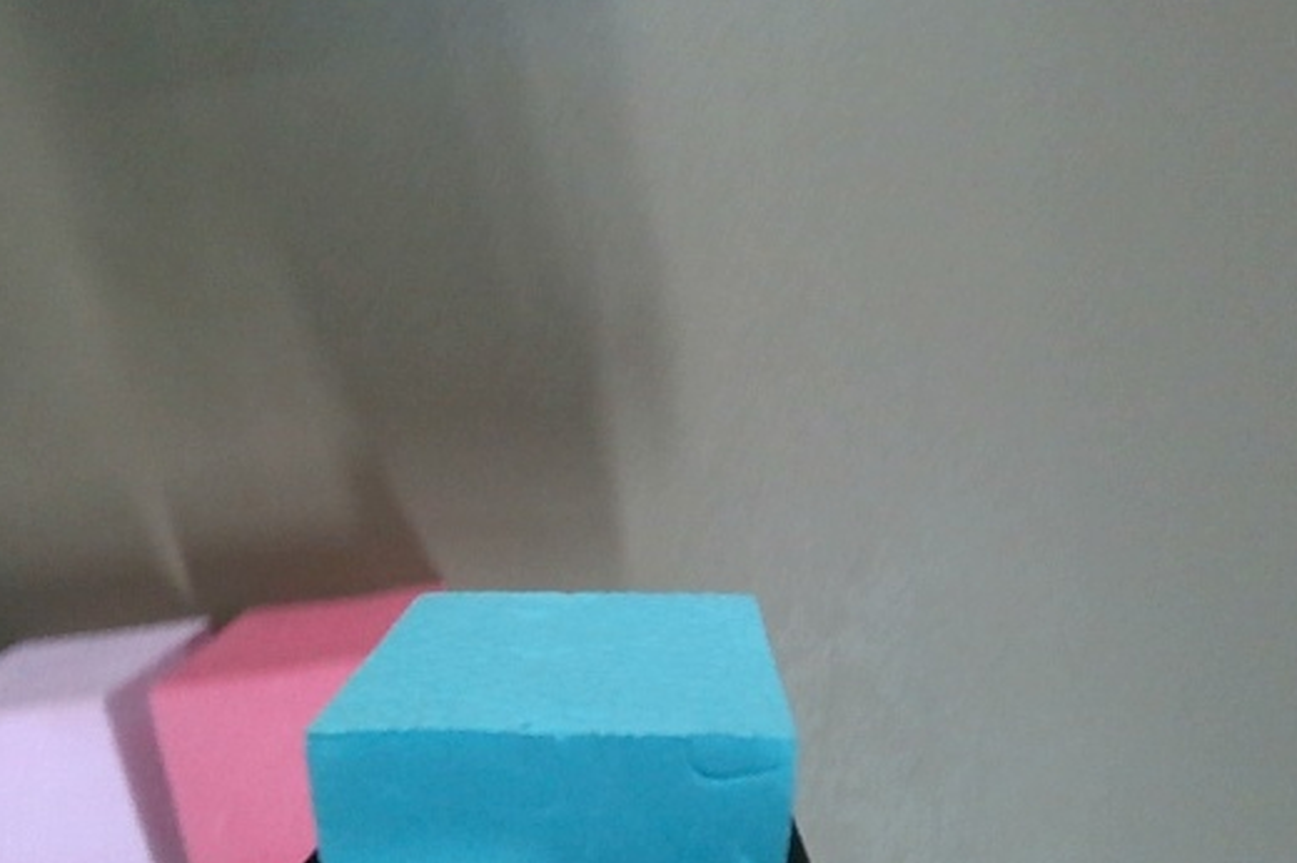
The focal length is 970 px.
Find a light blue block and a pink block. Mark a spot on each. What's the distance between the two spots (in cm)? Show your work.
Light blue block: at (552, 774), depth: about 11.4 cm
Pink block: at (23, 784), depth: about 22.9 cm
Difference across the image: about 14.1 cm
Depth difference = 22.9 - 11.4 = 11.5 cm
Distance = sqrt(difference across the image^2 + depth difference^2) = sqrt(14.1^2 + 11.5^2) = 18.2 cm
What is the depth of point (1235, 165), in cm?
25.5
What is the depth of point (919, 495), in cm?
27.3
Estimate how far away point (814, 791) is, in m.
0.292
